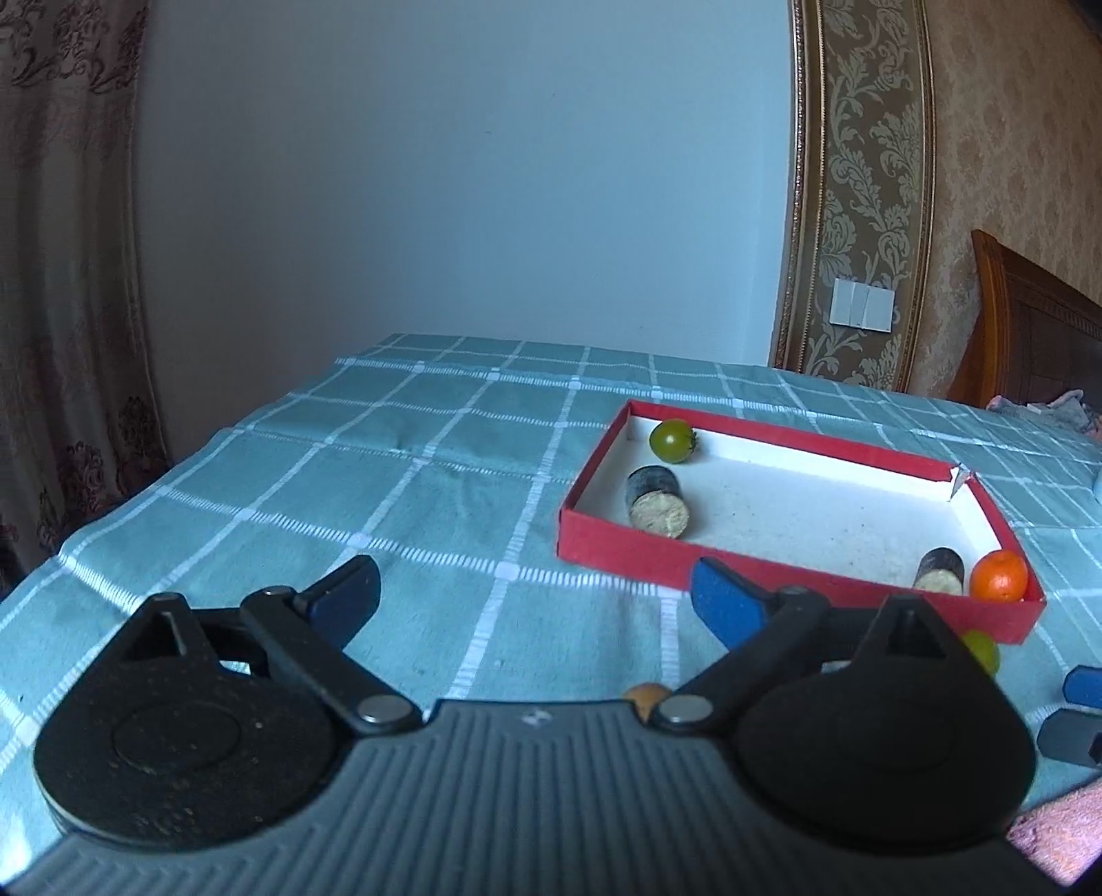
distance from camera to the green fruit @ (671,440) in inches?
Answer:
15.0
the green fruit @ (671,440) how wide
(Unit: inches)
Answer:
1.3
